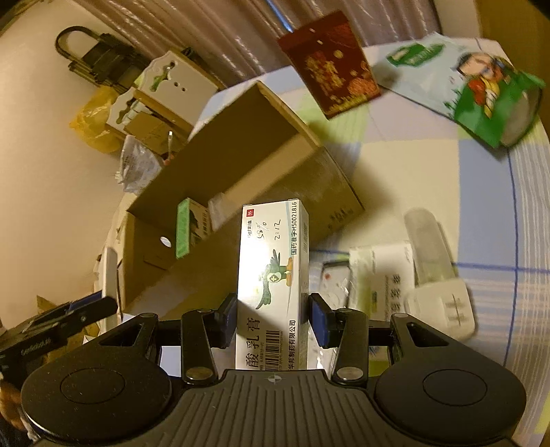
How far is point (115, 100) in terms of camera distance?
4.037 feet

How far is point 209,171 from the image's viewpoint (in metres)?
0.433

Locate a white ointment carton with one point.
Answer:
(273, 275)

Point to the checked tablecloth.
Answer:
(413, 151)

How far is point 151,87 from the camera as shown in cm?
96.9

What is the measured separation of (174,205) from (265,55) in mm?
1411

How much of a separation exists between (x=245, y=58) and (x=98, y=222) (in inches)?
59.11

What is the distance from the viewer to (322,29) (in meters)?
0.254

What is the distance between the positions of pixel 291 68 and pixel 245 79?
49.92 inches

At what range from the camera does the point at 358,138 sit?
1.156 ft

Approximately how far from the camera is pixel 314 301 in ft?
0.396

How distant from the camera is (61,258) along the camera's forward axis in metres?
1.282

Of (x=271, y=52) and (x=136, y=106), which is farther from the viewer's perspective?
(x=271, y=52)

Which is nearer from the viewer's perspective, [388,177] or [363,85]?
[388,177]

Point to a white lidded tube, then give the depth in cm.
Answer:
[437,261], 20.2 cm

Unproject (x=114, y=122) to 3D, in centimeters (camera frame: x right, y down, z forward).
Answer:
(-96.3, -70.0, 122.1)

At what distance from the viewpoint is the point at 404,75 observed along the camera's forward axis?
31.5 centimetres

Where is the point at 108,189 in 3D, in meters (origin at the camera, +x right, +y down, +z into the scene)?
(-1.189, -0.349, 1.545)

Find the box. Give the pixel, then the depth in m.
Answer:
(241,165), 0.446 m

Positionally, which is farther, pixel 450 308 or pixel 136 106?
pixel 136 106

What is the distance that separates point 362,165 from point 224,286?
251 mm
